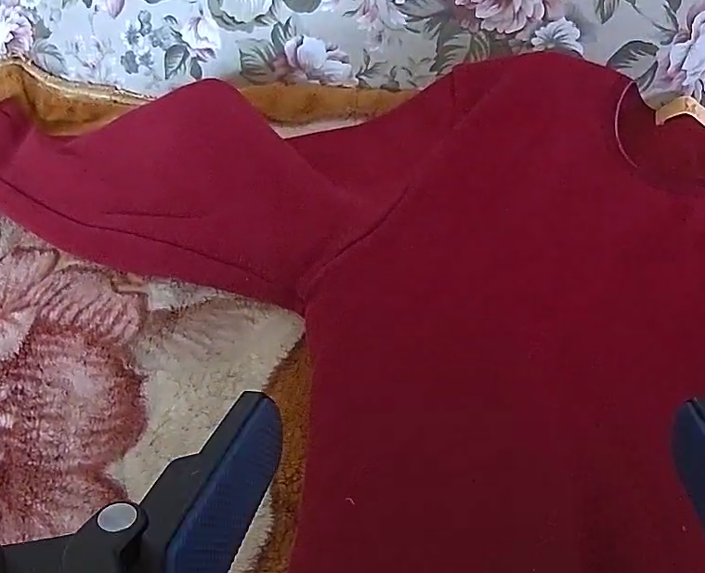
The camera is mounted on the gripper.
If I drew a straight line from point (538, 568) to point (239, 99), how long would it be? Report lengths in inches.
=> It comes to 11.0in.
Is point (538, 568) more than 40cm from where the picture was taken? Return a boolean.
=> False
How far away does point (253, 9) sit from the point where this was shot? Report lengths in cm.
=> Looks like 37.6cm.
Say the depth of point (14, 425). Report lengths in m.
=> Roughly 0.241m from the viewpoint.
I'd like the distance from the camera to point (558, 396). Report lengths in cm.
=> 20.1cm, roughly.
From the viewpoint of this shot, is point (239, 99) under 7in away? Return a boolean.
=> False
